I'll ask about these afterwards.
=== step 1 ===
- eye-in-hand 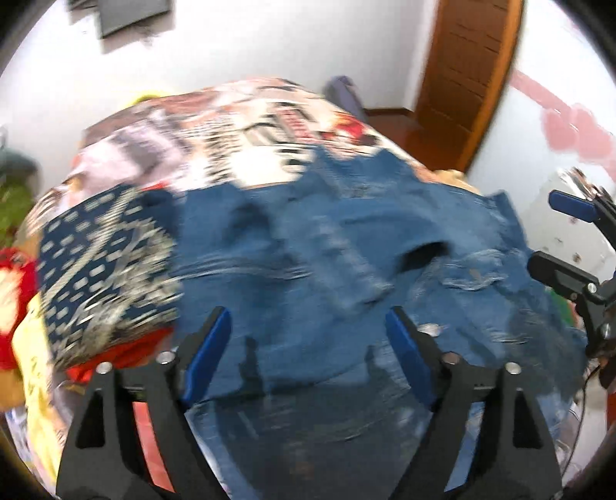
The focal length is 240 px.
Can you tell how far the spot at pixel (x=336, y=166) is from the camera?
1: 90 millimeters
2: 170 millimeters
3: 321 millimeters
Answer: 3
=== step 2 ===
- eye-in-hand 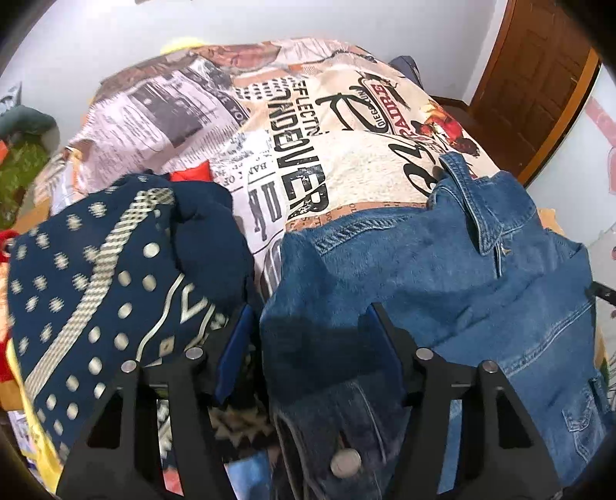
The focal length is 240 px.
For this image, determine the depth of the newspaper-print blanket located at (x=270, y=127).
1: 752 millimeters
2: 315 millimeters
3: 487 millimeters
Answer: 2
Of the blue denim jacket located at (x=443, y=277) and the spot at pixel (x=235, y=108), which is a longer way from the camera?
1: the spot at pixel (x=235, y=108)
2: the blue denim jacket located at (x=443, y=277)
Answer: 1
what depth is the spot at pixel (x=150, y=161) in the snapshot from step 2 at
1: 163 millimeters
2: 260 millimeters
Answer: 2
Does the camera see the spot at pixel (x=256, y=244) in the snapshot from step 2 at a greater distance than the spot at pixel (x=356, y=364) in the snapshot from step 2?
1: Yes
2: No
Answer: 1
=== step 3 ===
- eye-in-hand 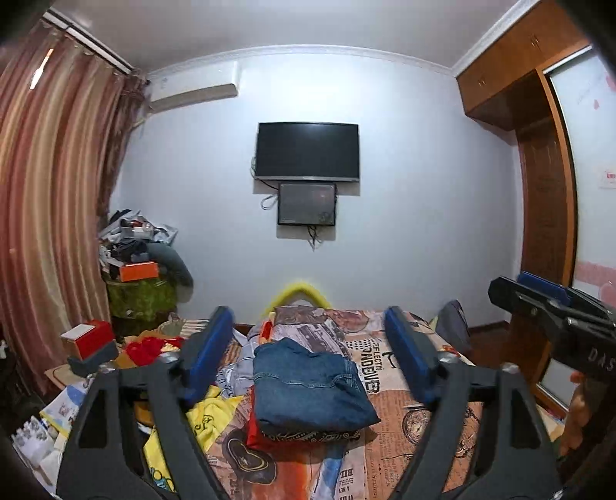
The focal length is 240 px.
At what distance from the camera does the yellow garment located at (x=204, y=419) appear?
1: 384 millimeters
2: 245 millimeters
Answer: 1
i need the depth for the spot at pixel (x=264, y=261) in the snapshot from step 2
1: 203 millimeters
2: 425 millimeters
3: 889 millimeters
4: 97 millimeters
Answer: 1
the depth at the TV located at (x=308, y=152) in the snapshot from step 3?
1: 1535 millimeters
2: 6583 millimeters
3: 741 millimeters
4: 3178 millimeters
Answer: 1
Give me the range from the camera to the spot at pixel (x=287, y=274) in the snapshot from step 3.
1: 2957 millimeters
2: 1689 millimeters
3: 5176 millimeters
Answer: 2
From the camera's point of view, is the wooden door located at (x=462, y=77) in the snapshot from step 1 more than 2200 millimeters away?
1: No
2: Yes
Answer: 1
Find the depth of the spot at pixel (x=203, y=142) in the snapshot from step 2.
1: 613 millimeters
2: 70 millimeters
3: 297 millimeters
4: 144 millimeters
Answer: 3
